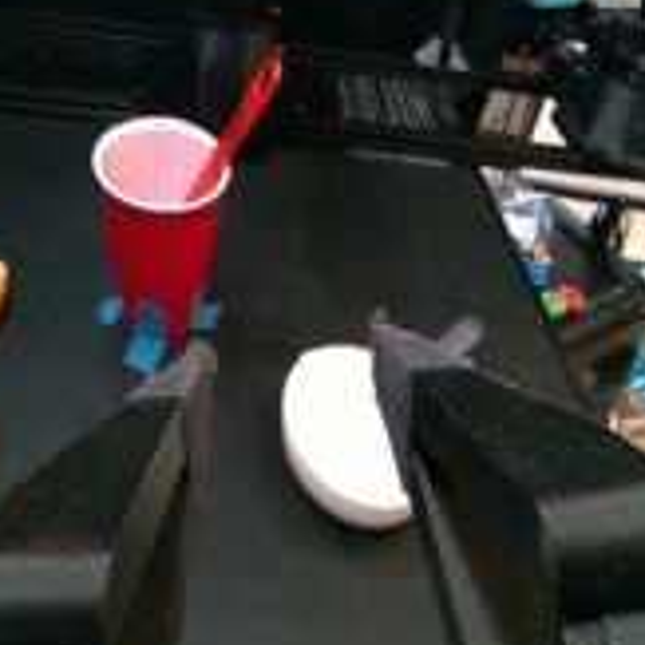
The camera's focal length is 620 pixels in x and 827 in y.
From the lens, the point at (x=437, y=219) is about 61 cm away.
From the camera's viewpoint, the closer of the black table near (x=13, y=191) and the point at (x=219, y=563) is the point at (x=219, y=563).
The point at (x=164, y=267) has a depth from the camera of 41 cm.
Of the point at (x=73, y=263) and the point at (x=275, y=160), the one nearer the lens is the point at (x=73, y=263).
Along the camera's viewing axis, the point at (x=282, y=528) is 38 cm out.
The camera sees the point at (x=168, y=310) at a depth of 43 cm.
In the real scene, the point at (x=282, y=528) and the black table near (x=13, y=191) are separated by 34 cm, point to point.
